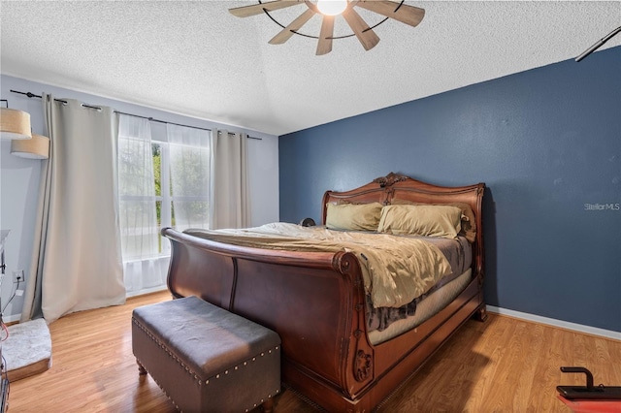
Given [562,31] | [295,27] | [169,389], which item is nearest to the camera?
[169,389]

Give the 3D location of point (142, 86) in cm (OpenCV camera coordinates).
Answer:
(-180, -128, 293)

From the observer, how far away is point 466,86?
9.68ft

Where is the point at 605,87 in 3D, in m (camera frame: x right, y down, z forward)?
(2.44, -0.98, 2.26)

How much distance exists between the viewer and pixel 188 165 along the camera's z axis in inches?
149

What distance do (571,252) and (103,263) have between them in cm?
465

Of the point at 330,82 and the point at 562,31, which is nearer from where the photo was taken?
the point at 562,31

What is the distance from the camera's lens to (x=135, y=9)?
1841 mm

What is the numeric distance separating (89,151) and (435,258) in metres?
3.56

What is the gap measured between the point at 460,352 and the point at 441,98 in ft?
8.52

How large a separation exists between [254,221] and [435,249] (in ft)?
10.7

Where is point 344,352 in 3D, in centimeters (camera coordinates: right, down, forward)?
(15, 63, 118)

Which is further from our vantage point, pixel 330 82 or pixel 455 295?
pixel 330 82

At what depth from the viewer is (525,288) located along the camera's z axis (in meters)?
2.62

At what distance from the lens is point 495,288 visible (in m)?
2.79

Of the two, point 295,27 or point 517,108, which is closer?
point 295,27

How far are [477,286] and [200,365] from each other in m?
2.50

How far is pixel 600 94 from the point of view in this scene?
2.28 meters

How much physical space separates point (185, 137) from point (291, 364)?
3347 millimetres

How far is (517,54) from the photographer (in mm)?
2350

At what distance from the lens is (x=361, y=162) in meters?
3.86

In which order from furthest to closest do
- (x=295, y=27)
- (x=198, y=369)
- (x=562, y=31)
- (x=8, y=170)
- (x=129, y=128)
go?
(x=129, y=128) > (x=8, y=170) > (x=562, y=31) > (x=295, y=27) > (x=198, y=369)

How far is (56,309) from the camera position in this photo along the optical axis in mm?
2691
